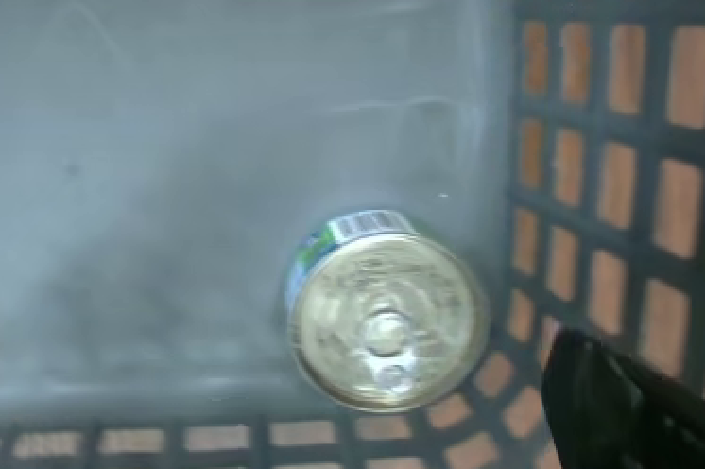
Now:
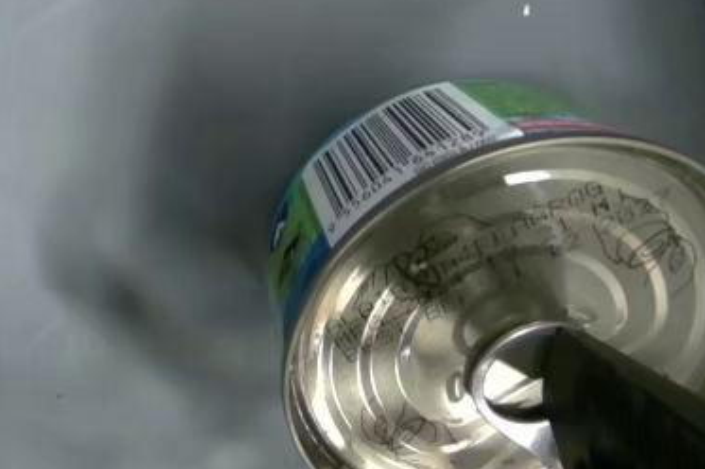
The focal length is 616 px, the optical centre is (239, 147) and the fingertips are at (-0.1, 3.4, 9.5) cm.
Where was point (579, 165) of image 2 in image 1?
[431, 256]
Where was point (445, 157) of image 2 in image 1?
[389, 231]
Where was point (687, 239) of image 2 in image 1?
[460, 304]
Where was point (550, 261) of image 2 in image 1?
[410, 289]
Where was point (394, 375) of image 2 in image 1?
[335, 312]
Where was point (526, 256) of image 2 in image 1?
[402, 283]
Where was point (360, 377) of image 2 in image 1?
[324, 307]
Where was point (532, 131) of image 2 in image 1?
[421, 237]
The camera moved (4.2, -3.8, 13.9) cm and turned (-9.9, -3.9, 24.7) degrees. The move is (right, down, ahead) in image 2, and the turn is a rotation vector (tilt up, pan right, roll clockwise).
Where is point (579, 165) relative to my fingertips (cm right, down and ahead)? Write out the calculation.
In image 1: (431, 256)
Lens distortion: small
Without the rotation = (431, 256) rotated by (9.9, 3.9, -24.7) degrees = (482, 52)
Parallax in y = 52 - 165 = -113 px
Pixels from centre = 52 - 147 = -95 px
Depth = (focal length * move down - pixels from centre * move ahead) / parallax = (616 * (-3.8) - (-95) * 13.9) / (-113) = (-2340.8 - (-1320.5)) / (-113) = -1020.3 / (-113) = 9.0 cm
Right of the camera = (x - centre x) * depth / focal length = (579 - 239) * 9.0 / 616 = 5.0 cm
Down from the camera = (y - centre y) * depth / focal length = (165 - 147) * 9.0 / 616 = 0.3 cm
From the fingertips = (right, down, depth) - fingertips = (5.0, 0.3, 9.0) - (-0.1, 3.4, 9.5) = (5.1, -3.1, -0.5) cm
Is that point where the fingertips would close? no
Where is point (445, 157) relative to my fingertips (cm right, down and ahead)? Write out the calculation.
In image 1: (389, 231)
Lens distortion: small
Without the rotation = (389, 231) rotated by (9.9, 3.9, -24.7) degrees = (432, 47)
Parallax in y = 47 - 157 = -110 px
Pixels from centre = 47 - 147 = -100 px
Depth = (focal length * move down - pixels from centre * move ahead) / parallax = (616 * (-3.8) - (-100) * 13.9) / (-110) = (-2340.8 - (-1390)) / (-110) = -950.8 / (-110) = 8.6 cm
Right of the camera = (x - centre x) * depth / focal length = (445 - 239) * 8.6 / 616 = 2.9 cm
Down from the camera = (y - centre y) * depth / focal length = (157 - 147) * 8.6 / 616 = 0.1 cm
From the fingertips = (right, down, depth) - fingertips = (2.9, 0.1, 8.6) - (-0.1, 3.4, 9.5) = (3.0, -3.3, -0.9) cm
Is that point where the fingertips would close? no
